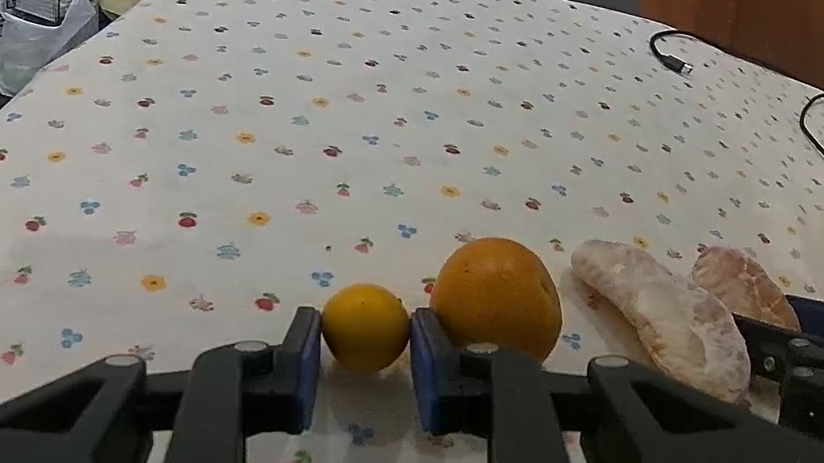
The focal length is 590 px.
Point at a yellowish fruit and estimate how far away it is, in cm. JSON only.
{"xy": [492, 291], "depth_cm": 15.5}
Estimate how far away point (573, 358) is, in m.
0.191
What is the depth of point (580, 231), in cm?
24.7
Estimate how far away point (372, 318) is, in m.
0.150
